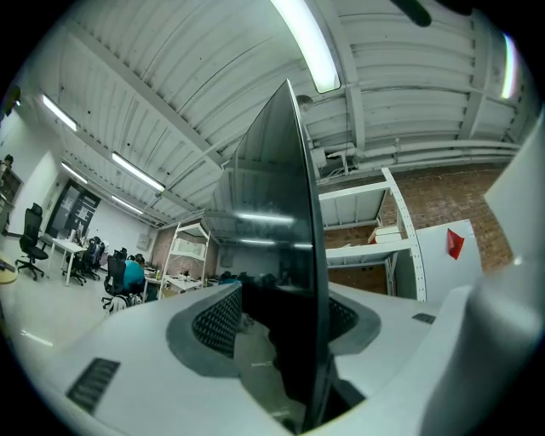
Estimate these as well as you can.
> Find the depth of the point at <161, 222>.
I'd say 4.04 metres.
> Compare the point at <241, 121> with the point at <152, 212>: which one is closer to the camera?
It's the point at <241, 121>.
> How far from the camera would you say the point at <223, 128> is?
Roughly 1.38 metres from the viewpoint.
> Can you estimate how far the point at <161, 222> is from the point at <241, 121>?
I get 4.96 metres.
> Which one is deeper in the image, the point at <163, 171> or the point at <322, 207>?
I think the point at <163, 171>.
